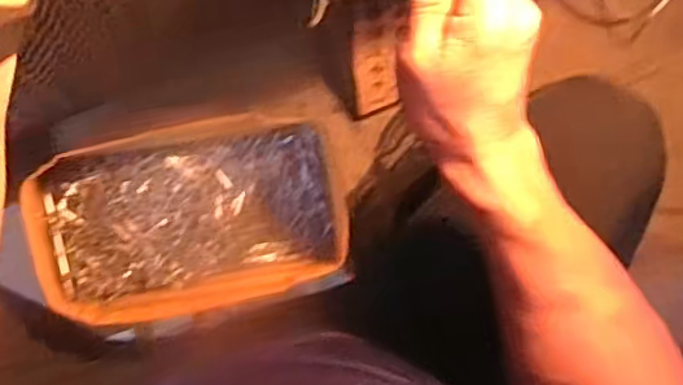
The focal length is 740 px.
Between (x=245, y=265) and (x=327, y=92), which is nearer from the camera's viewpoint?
(x=245, y=265)

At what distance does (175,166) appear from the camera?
524mm

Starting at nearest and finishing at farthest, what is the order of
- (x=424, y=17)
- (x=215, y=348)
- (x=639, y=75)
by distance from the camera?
1. (x=424, y=17)
2. (x=215, y=348)
3. (x=639, y=75)

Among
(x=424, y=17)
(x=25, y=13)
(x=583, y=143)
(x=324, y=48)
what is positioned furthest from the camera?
(x=324, y=48)

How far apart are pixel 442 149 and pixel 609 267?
0.129 meters

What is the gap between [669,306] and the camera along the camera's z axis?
2.510 feet

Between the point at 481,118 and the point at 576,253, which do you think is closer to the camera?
the point at 481,118

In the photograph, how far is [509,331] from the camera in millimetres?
456

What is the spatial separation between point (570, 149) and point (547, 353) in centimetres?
17.0

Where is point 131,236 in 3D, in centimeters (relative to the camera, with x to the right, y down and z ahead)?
(-14.9, 3.1, 52.4)

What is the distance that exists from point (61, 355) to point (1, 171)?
0.235 meters

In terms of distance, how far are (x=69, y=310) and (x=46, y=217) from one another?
6.9cm

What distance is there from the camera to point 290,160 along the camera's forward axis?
0.546m

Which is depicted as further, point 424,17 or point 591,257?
point 591,257

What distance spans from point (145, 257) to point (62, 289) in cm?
6.2

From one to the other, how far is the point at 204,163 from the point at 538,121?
0.808ft

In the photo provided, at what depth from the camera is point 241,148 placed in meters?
0.532

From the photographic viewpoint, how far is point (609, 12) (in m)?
0.925

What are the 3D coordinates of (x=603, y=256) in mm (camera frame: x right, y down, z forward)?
(158, 38, 450)

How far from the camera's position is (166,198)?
52.5 cm

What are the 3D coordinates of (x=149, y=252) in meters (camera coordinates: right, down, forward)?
(-0.137, 0.043, 0.527)

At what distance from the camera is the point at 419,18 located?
39.3 centimetres

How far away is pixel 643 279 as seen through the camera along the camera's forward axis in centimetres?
76.7
